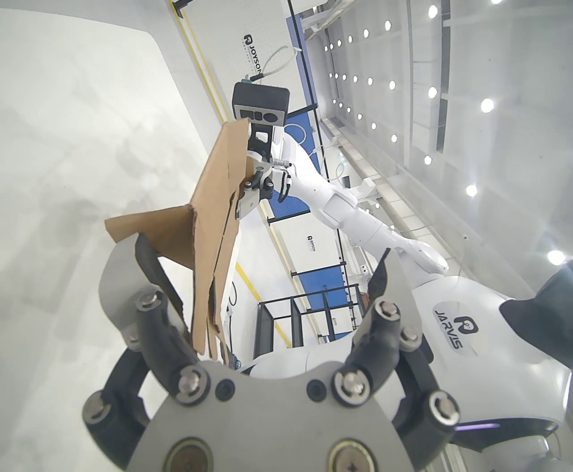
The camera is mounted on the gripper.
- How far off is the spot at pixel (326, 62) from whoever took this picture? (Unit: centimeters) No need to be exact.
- 548 centimeters
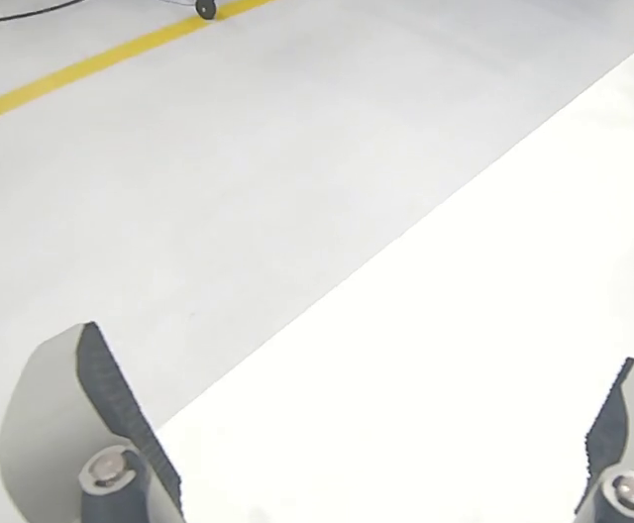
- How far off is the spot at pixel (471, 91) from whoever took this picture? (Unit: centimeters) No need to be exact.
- 168 centimeters
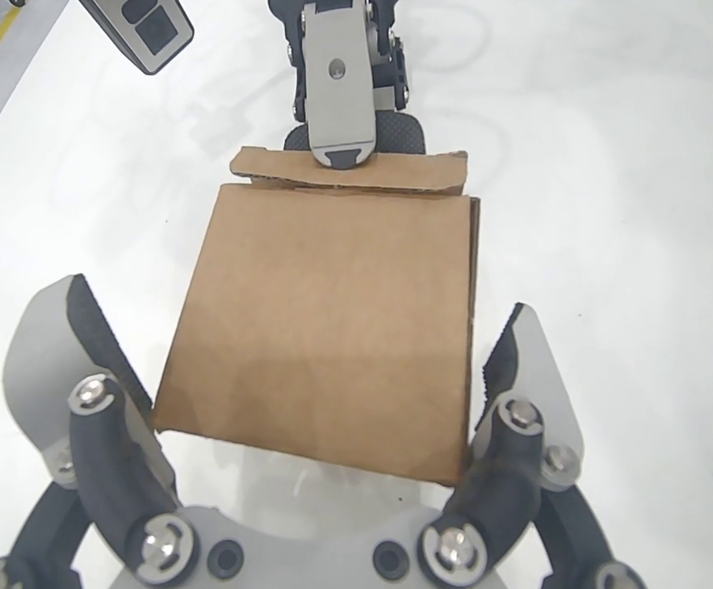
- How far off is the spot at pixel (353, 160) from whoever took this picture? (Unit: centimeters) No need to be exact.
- 12 centimeters
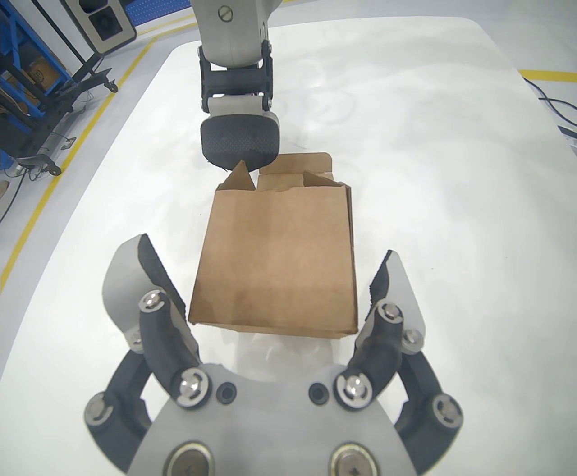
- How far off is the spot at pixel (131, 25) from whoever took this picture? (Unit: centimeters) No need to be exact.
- 14 centimeters
